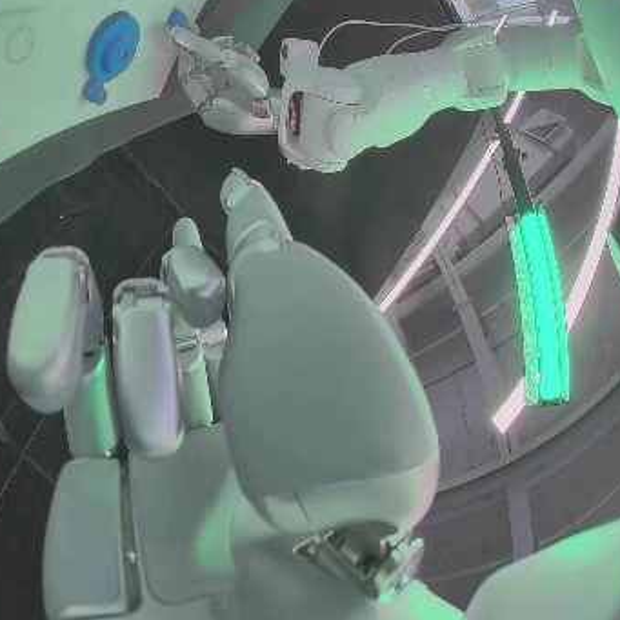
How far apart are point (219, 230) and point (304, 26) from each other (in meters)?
0.628

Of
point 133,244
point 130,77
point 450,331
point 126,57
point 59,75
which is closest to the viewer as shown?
point 59,75

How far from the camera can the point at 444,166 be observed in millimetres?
1253

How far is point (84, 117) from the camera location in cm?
15.4

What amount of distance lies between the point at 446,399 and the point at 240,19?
117.18 inches

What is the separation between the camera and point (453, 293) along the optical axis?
2.514m

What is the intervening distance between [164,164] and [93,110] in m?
0.574

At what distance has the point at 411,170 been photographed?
3.936 ft

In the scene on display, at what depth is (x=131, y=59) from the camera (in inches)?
5.72

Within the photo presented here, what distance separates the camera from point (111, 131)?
0.738 ft

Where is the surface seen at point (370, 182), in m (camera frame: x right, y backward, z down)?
(0.316, -1.161, -0.496)

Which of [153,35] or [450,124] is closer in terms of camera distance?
[153,35]

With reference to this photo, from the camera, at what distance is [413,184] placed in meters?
1.242

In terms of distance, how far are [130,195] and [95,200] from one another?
0.373 feet

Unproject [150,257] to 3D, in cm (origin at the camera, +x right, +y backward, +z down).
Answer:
(-49.5, -64.8, -12.5)

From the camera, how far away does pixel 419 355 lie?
2.832m

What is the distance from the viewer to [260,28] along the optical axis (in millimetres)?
433

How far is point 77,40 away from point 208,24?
247 millimetres

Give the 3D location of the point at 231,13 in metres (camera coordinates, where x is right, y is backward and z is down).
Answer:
(-0.111, -0.281, -0.408)

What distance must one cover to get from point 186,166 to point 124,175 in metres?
0.215

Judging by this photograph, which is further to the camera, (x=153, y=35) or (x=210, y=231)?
(x=210, y=231)

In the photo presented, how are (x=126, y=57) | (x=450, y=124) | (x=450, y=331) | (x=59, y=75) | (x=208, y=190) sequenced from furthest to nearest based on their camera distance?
(x=450, y=331) > (x=450, y=124) > (x=208, y=190) > (x=126, y=57) > (x=59, y=75)

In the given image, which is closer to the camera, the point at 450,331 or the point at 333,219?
the point at 333,219
